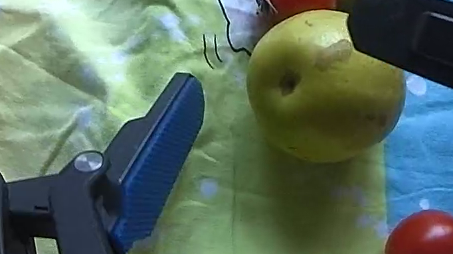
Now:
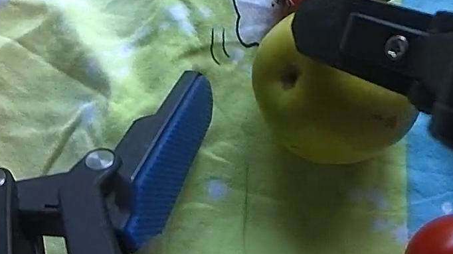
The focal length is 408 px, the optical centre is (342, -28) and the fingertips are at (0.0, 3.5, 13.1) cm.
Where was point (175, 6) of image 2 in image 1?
[165, 15]
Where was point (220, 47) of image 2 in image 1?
[213, 52]
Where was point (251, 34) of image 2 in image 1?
[240, 39]
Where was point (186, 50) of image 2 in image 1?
[179, 55]
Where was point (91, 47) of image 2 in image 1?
[86, 54]
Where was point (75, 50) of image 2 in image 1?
[70, 57]
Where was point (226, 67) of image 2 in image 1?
[218, 71]
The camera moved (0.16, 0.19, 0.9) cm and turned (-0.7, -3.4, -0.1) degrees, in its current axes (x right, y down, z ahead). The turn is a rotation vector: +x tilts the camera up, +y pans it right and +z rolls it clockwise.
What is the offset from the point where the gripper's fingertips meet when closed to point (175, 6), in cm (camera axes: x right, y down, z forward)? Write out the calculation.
Match in image 1: (165, 15)
Lens distortion: too large to triangulate
Depth: about 12.4 cm
Right of the camera: about -5.4 cm
Down from the camera: about 1.1 cm
From the fingertips = (right, down, depth) - fingertips = (-5.4, 1.1, 12.4) - (0.0, 3.5, 13.1) = (-5.4, -2.4, -0.7) cm
Is that point where the fingertips would close? no
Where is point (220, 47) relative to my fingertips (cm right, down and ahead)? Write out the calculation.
Match in image 1: (213, 52)
Lens distortion: too large to triangulate
Depth: about 12.9 cm
Right of the camera: about -4.0 cm
Down from the camera: about 2.5 cm
From the fingertips = (right, down, depth) - fingertips = (-4.0, 2.5, 12.9) - (0.0, 3.5, 13.1) = (-4.0, -1.0, -0.2) cm
Is that point where the fingertips would close? maybe
